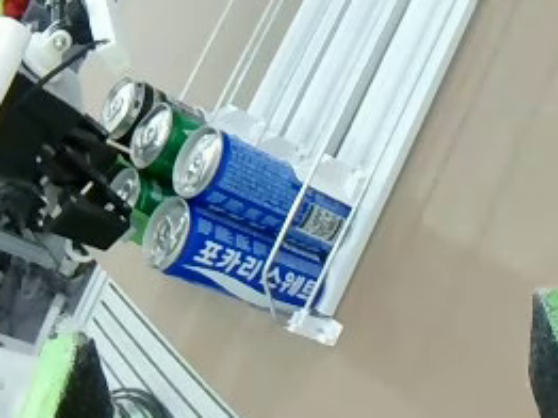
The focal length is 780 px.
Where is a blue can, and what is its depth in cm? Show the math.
Pixel: (199, 248)
Edge pixels: (220, 291), (246, 227)
Size in pixels = sqrt((246 - 220)**2 + (291 - 227)**2) = 69 px
Real size ~ 4.8 cm
Depth = focal length * real size / size in pixels = 780 * 4.8 / 69 = 54.3 cm
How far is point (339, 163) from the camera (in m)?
0.57
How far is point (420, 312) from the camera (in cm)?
51.4
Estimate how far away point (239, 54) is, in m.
0.81
